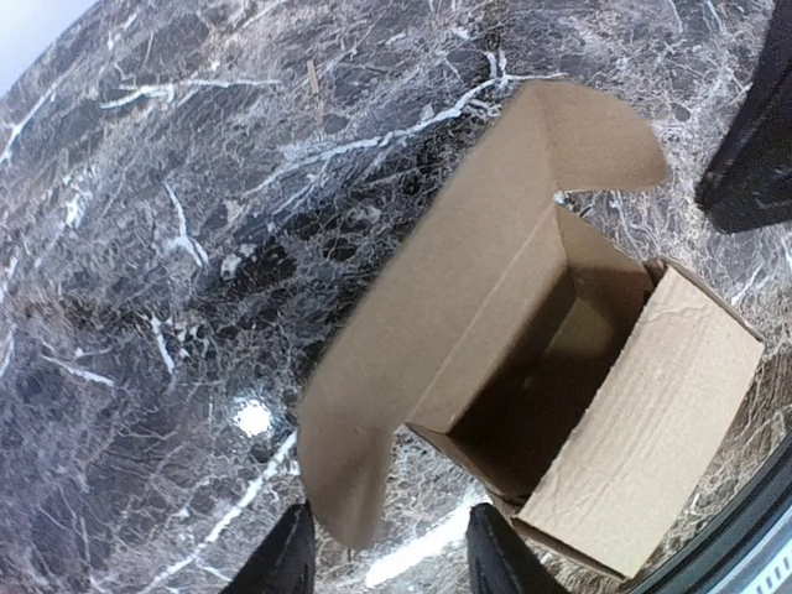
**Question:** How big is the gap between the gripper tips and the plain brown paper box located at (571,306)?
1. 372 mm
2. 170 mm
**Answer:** 2. 170 mm

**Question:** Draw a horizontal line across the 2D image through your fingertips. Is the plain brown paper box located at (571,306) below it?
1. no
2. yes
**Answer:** 1. no

